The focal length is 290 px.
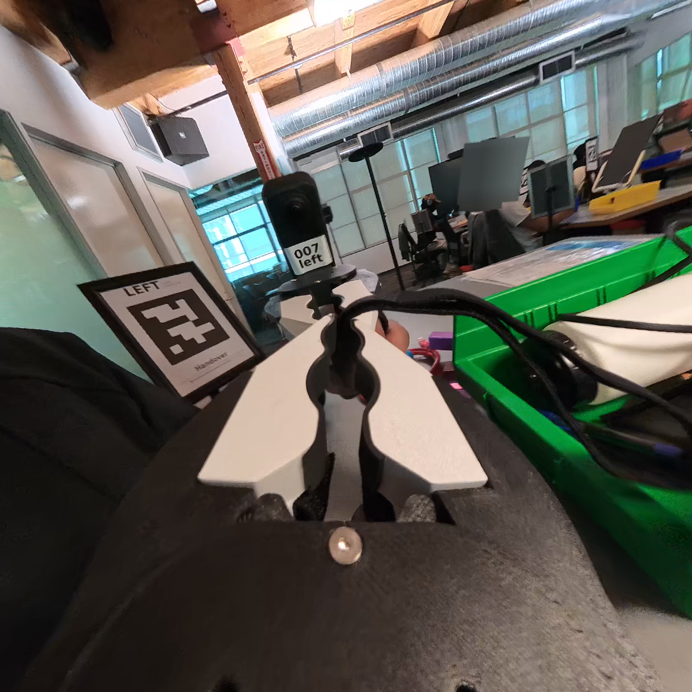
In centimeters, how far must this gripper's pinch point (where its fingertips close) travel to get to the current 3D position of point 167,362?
57.0

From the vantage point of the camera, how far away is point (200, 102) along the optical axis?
3.394 m

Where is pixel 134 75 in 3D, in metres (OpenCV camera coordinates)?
(-1.796, -2.295, 2.466)

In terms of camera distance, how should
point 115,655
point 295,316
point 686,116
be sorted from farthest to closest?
point 686,116 → point 295,316 → point 115,655

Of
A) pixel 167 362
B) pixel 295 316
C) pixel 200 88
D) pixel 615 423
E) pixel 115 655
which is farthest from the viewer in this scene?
pixel 200 88

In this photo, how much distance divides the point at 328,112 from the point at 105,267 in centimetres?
363.8

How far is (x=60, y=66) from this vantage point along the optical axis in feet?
7.563

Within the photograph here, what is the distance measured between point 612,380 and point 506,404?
0.065 meters

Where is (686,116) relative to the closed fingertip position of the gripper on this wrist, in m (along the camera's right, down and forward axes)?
(4.697, -3.153, 3.855)

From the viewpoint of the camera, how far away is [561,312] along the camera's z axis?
0.275 metres

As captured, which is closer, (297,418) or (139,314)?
(297,418)

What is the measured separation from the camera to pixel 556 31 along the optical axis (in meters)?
4.033

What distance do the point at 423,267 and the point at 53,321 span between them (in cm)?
445.4

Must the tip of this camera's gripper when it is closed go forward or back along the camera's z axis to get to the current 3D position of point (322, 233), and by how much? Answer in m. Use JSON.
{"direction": "forward", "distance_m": 0.107}

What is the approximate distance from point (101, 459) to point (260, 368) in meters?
0.255

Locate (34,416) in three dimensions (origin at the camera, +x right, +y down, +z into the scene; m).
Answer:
(-0.256, 0.058, 0.239)

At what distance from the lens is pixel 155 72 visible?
246.7 centimetres

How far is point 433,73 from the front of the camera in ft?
13.109

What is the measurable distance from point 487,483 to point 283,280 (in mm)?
4905

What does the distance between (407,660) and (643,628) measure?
0.551ft

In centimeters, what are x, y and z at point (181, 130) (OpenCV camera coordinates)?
(-201.5, -264.3, 356.3)

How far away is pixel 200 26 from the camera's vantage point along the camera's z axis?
2375mm

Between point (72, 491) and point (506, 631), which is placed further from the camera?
point (72, 491)

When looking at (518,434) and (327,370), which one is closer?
(327,370)

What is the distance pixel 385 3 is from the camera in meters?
3.116

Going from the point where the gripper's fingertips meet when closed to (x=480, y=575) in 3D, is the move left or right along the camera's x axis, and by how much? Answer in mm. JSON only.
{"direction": "right", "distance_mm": 25}

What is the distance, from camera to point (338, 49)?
11.564ft
